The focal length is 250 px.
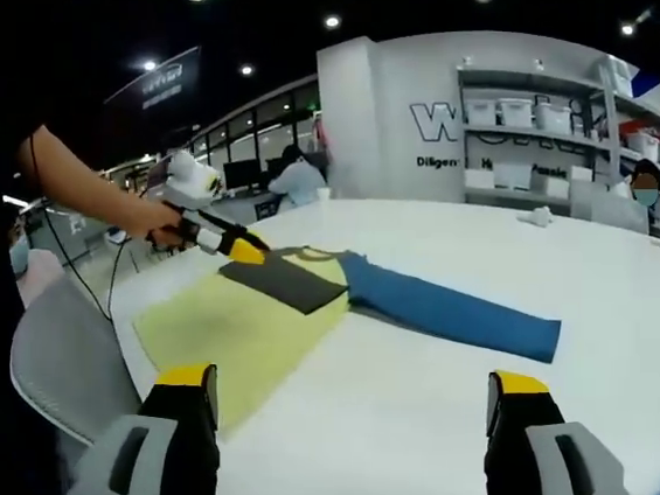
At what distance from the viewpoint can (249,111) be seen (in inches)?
165.03

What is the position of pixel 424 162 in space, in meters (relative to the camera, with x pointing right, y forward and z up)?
(1.032, 2.489, 0.951)

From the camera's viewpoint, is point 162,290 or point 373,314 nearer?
point 373,314

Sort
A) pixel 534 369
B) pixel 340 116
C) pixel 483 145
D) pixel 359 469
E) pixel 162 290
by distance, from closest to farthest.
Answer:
pixel 359 469, pixel 534 369, pixel 162 290, pixel 483 145, pixel 340 116

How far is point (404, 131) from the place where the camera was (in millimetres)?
2481

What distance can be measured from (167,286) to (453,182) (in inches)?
104.67

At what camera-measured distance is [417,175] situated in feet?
8.450

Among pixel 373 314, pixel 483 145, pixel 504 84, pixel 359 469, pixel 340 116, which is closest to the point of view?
pixel 359 469

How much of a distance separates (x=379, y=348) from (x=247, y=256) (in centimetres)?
20.6

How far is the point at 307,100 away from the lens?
3466mm

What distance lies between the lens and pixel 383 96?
2452mm

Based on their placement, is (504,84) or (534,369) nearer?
(534,369)

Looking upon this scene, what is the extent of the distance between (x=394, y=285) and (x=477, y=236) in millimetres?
356

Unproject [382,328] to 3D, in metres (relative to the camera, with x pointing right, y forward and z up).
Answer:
(0.067, 0.300, -0.104)

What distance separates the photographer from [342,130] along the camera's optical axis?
8.663 feet

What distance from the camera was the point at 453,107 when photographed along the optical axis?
82.14 inches

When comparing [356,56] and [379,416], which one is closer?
[379,416]

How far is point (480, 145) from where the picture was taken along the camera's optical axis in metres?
2.061

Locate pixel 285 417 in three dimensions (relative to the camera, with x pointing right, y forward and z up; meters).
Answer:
(-0.044, 0.188, -0.157)

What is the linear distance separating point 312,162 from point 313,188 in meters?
0.373

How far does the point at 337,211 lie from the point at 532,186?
2.023 m

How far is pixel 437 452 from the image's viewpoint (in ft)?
0.427

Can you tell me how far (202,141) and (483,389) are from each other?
6.801m
